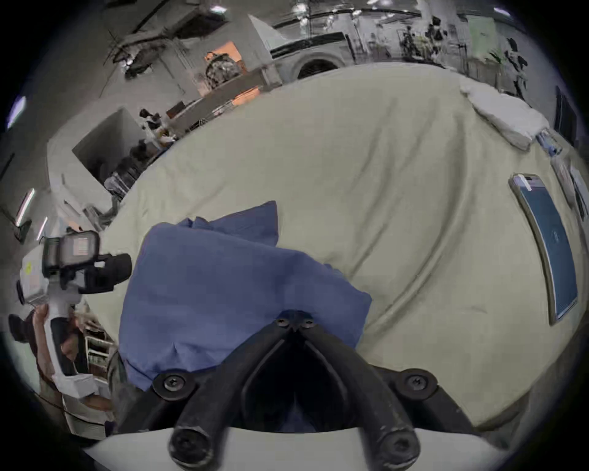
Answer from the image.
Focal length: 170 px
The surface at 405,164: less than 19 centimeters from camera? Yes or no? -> yes
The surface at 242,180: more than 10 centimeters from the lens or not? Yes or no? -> yes
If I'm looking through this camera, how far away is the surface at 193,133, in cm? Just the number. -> 71.3
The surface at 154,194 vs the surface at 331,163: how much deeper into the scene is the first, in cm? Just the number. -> 21.3
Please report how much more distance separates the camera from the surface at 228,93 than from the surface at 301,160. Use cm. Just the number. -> 64.3
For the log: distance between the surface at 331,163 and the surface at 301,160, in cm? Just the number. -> 4.0
